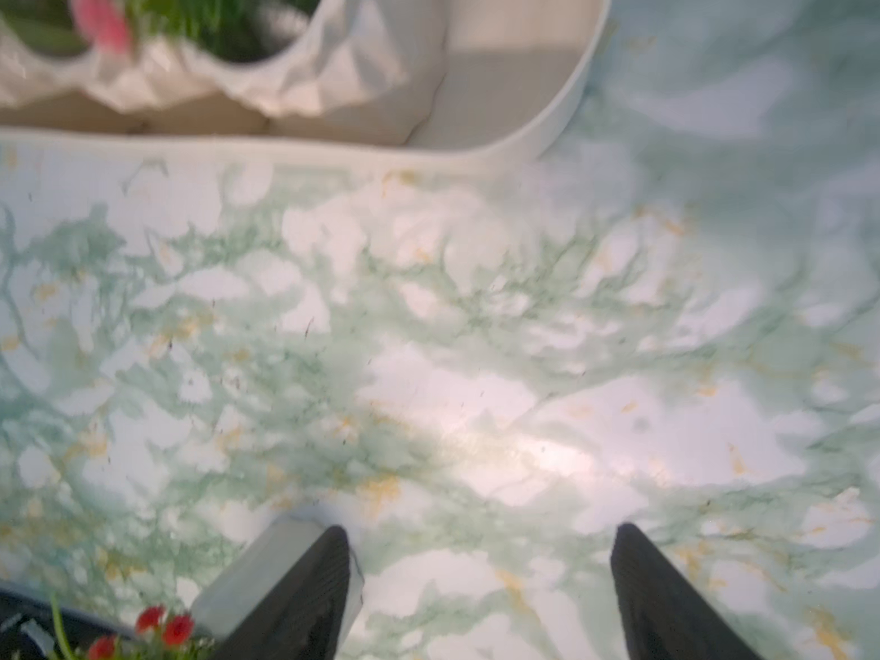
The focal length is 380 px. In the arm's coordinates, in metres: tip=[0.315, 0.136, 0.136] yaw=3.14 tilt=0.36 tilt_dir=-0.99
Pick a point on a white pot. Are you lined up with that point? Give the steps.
White pot: at (350, 83)
Spot straight below the gripper: (518, 388)
Offset right in the picture ≈ -0.058 m
Offset up in the picture ≈ 0.126 m
Picture right, in the arm's axes = (cos(yaw), sin(yaw)) = (cos(3.14), sin(3.14)) = (-1.000, 0.002)
Picture up, in the arm's axes = (-sin(yaw), cos(yaw)) = (-0.002, -1.000)
Move = offset right * picture right + offset up * picture up = -0.058 * (-1.000, 0.002) + 0.126 * (-0.002, -1.000) = (0.058, -0.126) m
Target = tip + move = (0.315, 0.136) + (0.058, -0.126) = (0.373, 0.010) m
Distance to move = sqrt(0.058^2 + (-0.126)^2) = 0.139 m
Lined up (within 0.02 m)? 0.139 >= 0.02, so no
